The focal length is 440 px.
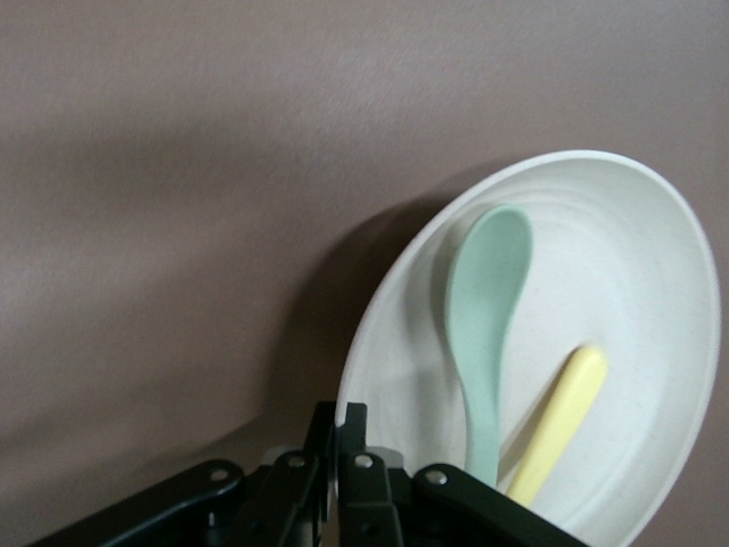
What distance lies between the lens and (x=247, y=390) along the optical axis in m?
0.158

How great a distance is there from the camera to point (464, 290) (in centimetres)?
15.6

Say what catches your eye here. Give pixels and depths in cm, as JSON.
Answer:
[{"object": "spoon", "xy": [484, 318], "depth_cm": 16.4}]

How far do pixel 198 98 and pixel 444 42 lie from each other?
0.336 ft

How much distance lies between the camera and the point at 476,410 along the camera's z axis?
168 mm

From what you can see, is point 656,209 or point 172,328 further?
point 656,209

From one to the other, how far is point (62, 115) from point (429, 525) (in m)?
0.147

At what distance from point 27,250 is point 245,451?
3.73 inches

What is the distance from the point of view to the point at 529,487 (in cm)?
18.7

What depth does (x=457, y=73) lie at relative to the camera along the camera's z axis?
18.4 centimetres

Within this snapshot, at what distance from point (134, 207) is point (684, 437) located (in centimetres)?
24.3

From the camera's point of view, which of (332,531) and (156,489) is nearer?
(156,489)

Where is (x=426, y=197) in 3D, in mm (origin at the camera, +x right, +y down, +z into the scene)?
(24, -34, 184)

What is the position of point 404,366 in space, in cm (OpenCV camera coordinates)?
(1.3, 3.2, 15.8)

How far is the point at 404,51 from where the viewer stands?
0.172 m

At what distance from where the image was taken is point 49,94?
0.121 metres

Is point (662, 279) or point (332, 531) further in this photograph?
point (662, 279)

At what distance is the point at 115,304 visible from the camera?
0.442 ft
